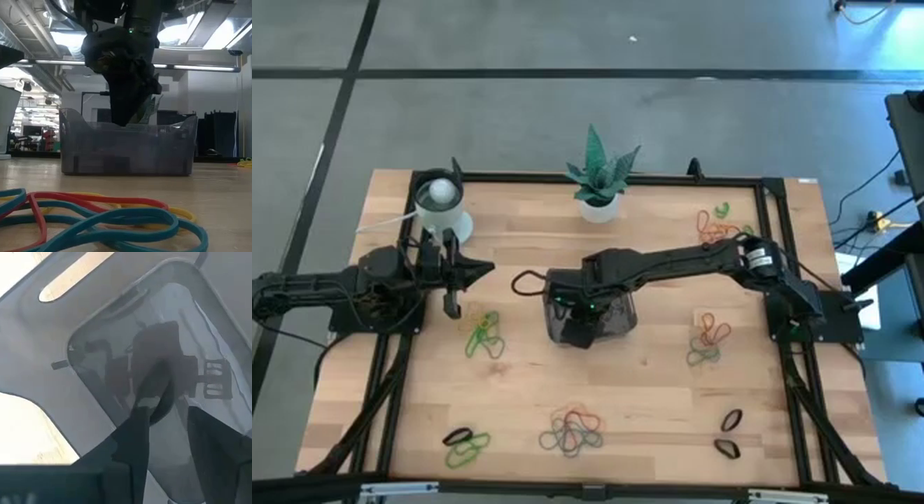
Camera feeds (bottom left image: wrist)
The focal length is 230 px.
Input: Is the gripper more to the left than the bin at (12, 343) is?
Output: no
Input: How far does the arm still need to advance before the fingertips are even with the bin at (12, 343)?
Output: 7.6 cm
